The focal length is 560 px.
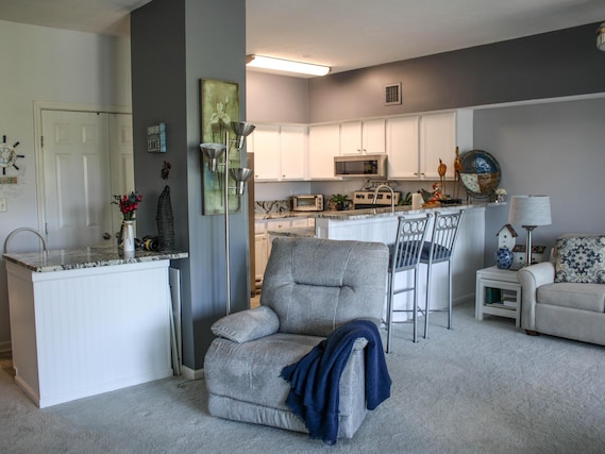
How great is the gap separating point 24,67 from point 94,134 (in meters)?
0.77

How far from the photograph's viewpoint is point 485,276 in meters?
5.36

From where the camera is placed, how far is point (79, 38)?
15.9ft

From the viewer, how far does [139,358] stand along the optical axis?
3818 mm

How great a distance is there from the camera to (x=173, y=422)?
3.22 m

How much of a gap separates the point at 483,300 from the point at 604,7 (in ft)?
8.91

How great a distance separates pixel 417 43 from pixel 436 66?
25.3 inches

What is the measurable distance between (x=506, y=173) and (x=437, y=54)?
5.00ft

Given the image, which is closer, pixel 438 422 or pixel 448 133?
pixel 438 422

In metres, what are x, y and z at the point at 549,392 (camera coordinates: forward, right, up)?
(3.63, 1.59, -1.07)

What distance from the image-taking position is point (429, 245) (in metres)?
4.82

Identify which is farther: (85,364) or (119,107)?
(119,107)

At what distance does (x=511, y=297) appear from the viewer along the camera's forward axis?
5.33 m

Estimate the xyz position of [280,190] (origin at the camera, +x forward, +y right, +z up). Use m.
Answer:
(7.71, -0.31, 0.50)

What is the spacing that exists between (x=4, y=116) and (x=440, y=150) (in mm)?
4368

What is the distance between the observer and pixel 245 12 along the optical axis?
160 inches

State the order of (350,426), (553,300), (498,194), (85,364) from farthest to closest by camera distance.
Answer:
(498,194)
(553,300)
(85,364)
(350,426)

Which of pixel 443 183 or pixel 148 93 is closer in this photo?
pixel 148 93

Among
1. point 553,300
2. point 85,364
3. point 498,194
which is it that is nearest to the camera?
point 85,364

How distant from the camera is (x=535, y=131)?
230 inches

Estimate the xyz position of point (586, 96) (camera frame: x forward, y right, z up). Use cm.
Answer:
(534, 268, 124)

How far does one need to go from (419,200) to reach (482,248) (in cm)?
95

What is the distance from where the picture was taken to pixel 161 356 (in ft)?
12.9
